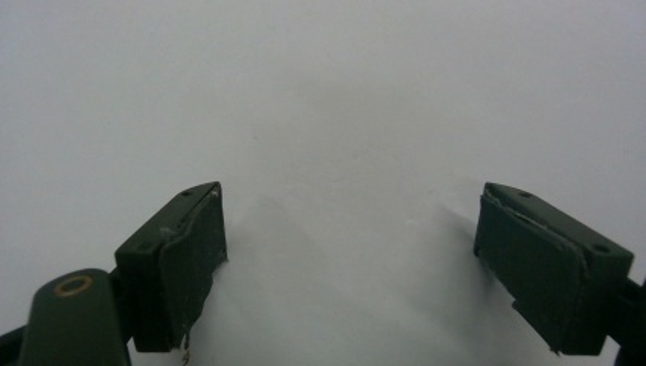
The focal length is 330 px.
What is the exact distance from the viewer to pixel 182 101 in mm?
136

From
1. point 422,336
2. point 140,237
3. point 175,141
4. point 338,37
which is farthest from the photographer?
point 338,37

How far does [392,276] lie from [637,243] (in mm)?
84

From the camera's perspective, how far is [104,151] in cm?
12.5

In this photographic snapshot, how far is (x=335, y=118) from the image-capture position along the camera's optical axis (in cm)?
13.2

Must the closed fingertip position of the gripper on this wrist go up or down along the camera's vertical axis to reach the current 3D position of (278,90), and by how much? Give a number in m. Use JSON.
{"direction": "up", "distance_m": 0.045}

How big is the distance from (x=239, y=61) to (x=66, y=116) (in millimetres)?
73

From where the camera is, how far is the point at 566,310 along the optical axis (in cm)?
6.3

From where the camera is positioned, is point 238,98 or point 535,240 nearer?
point 535,240

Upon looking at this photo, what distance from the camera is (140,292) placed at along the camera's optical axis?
59mm

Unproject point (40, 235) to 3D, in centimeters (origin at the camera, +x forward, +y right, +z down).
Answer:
(11.0, -9.4, 1.8)

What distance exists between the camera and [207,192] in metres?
0.084

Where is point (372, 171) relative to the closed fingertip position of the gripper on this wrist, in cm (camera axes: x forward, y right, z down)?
(1.0, 1.0, -1.1)

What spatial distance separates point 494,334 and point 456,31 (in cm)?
13.0

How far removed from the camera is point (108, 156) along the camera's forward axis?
0.124 metres

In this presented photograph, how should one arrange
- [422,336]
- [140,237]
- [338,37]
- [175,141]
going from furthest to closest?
1. [338,37]
2. [175,141]
3. [422,336]
4. [140,237]

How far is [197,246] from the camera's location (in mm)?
73

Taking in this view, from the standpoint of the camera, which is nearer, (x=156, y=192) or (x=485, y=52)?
(x=156, y=192)

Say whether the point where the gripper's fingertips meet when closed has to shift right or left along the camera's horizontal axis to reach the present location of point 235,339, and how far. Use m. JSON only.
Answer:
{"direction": "left", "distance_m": 0.035}

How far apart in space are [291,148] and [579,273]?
0.305 ft

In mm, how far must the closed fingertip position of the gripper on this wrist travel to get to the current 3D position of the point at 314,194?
13

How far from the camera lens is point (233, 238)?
111mm

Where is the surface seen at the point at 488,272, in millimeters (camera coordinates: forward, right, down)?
(107, 54, 29)

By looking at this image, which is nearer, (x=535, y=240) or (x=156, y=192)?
(x=535, y=240)

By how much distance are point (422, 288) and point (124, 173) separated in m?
0.112

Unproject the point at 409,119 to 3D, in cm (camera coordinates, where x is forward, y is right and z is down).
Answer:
(13.2, 3.5, -2.5)

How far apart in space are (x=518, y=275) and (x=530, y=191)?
55 mm
